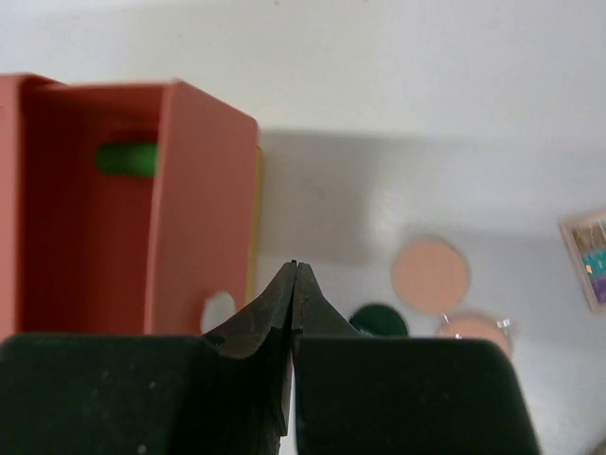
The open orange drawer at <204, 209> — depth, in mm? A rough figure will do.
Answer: Around 148 mm
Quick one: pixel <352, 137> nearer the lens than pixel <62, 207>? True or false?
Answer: False
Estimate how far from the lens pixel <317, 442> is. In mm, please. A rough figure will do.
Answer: Around 29 mm
